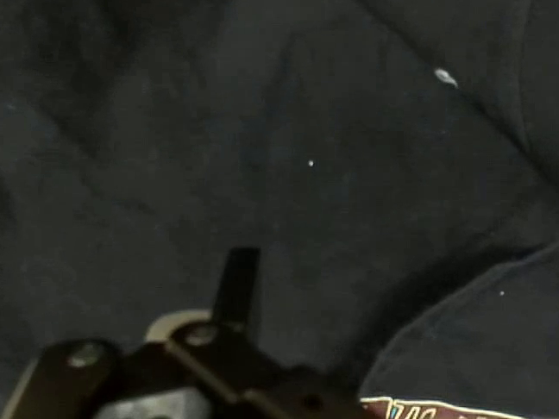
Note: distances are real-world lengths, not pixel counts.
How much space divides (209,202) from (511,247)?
0.328ft

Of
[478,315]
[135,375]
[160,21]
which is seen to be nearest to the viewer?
[135,375]

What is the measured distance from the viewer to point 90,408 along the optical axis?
9.5cm

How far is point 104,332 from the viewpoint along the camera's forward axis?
8.50 inches

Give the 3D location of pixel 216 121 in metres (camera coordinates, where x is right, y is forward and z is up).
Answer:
(-0.019, 0.192, 0.027)

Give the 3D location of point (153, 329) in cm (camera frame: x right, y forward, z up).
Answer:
(-4.0, 20.7, -3.9)

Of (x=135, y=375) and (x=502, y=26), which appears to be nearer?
(x=135, y=375)

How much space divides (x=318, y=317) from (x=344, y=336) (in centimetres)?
1.2

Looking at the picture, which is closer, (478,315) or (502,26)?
(502,26)

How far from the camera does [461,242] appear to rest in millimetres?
204

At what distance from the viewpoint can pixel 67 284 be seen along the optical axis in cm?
20.9

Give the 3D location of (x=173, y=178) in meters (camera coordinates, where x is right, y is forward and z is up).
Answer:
(-0.032, 0.198, 0.010)

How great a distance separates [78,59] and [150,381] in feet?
0.357

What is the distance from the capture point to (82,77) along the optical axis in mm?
186

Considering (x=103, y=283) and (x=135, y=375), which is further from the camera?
(x=103, y=283)

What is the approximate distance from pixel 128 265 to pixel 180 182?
33 mm

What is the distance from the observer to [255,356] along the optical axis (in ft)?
0.349

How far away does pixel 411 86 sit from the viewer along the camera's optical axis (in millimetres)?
189

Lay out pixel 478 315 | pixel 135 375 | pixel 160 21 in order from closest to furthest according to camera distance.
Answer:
pixel 135 375
pixel 160 21
pixel 478 315

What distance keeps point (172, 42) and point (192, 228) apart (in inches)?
2.28

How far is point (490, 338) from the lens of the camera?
0.219 m

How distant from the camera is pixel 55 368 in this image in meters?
0.104

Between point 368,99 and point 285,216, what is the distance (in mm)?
46
